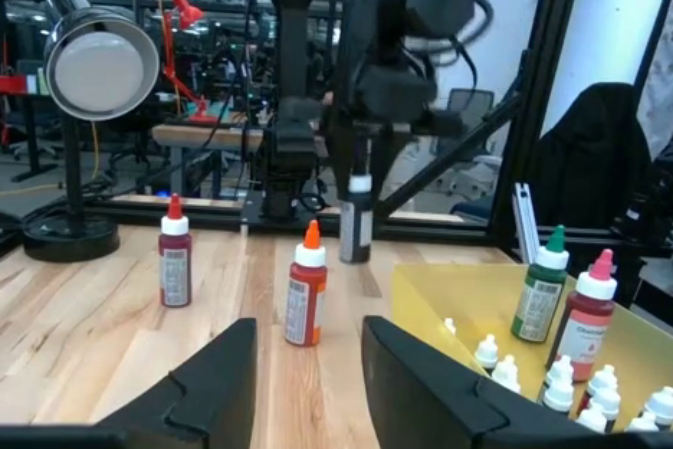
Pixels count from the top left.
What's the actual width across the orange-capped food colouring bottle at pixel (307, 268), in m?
0.033 m.
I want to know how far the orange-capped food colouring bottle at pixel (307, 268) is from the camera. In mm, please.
422 mm.
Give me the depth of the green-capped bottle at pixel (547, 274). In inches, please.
18.0 in.
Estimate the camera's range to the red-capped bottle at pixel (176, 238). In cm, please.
48.1 cm.
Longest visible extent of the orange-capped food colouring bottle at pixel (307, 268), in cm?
12.0 cm.
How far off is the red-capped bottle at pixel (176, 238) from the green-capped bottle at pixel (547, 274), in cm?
37.3 cm.
